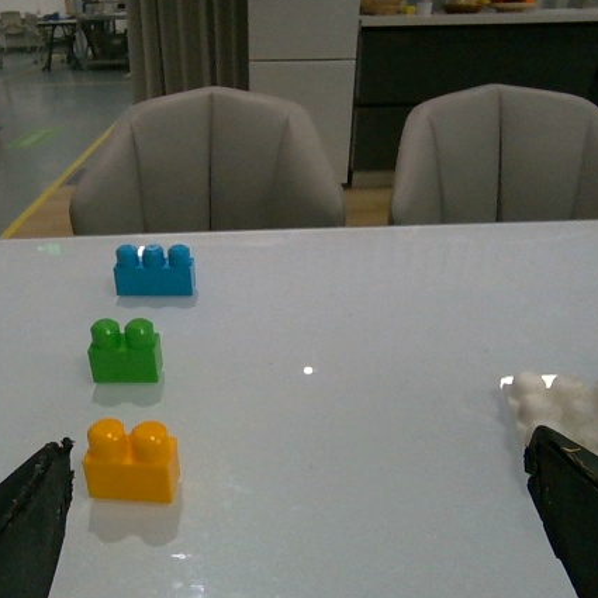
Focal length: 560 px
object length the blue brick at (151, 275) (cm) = 9.9
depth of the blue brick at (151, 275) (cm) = 69.6
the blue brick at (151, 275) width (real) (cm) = 6.2
